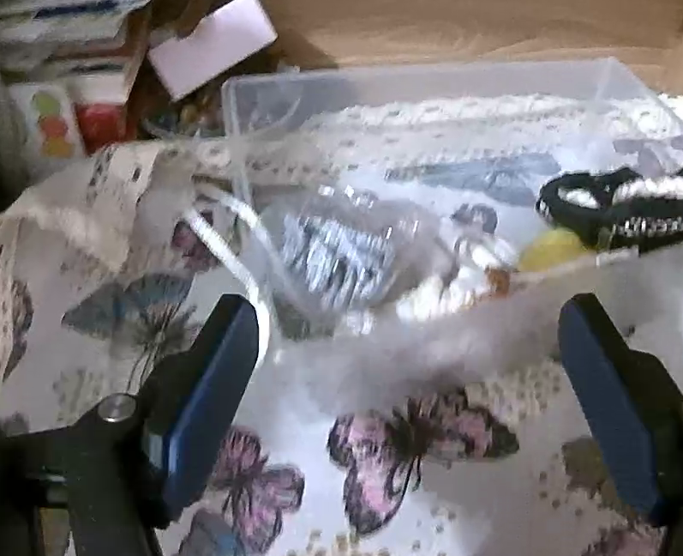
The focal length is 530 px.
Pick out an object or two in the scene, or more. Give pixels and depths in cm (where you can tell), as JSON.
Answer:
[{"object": "yellow ball", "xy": [551, 248], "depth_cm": 23.9}, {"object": "clear bag", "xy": [342, 253]}, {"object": "clear plastic box", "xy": [615, 81]}]

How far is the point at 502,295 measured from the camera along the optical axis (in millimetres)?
178

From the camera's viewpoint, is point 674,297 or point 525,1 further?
point 525,1

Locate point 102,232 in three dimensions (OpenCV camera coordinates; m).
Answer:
(-0.111, -0.016, 0.226)

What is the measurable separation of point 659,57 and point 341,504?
0.523m

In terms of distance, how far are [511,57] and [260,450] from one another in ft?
1.248

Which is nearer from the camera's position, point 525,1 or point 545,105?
point 545,105

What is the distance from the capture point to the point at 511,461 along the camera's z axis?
0.209m

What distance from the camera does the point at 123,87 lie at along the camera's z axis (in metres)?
0.246

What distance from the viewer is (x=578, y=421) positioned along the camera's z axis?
219mm

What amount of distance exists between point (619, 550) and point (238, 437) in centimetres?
16.4

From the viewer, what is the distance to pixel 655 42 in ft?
1.418

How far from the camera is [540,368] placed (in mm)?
239

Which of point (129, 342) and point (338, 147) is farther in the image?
point (338, 147)

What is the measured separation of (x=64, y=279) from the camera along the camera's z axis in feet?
0.788

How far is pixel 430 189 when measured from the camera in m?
0.319

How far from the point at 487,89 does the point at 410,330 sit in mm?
193

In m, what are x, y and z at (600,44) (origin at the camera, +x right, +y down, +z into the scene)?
(0.247, -0.217, 0.423)
